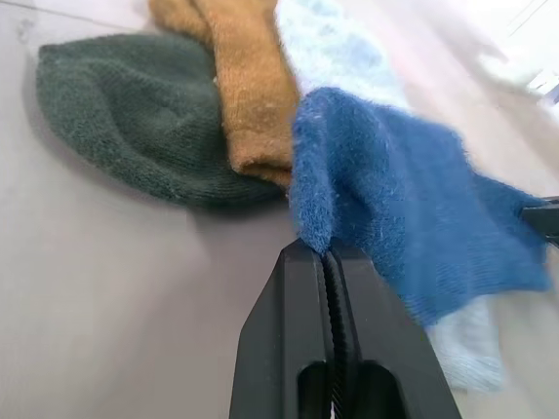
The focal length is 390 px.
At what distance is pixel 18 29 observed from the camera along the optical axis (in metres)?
0.142

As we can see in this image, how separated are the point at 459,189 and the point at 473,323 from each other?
5.7 centimetres

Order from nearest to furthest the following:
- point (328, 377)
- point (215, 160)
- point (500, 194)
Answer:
point (328, 377), point (215, 160), point (500, 194)

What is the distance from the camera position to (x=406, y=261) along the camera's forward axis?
0.376 ft

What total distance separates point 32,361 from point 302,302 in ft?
0.209

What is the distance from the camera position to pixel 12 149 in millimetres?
112

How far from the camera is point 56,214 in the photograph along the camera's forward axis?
10.7 cm

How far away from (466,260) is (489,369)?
43 millimetres

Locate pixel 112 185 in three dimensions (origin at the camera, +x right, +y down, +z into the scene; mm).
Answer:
(-52, -7, 121)

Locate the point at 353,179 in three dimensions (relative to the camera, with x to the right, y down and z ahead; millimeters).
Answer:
(23, -9, 119)

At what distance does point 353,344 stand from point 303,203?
0.042m

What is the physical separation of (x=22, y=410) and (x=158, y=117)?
0.098 meters

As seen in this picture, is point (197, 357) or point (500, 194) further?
point (500, 194)

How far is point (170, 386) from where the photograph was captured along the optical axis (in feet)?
0.310

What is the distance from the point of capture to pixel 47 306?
92mm

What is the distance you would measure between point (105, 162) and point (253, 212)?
53 mm

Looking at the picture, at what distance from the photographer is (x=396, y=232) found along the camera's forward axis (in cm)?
11.4

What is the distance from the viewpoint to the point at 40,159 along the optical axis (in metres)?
0.115

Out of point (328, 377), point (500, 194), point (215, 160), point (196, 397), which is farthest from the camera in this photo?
point (500, 194)

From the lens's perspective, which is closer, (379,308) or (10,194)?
(379,308)

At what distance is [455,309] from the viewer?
137mm

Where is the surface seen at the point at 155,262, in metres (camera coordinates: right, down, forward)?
(-0.037, 0.016, 0.114)

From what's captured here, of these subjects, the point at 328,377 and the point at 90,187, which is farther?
the point at 90,187
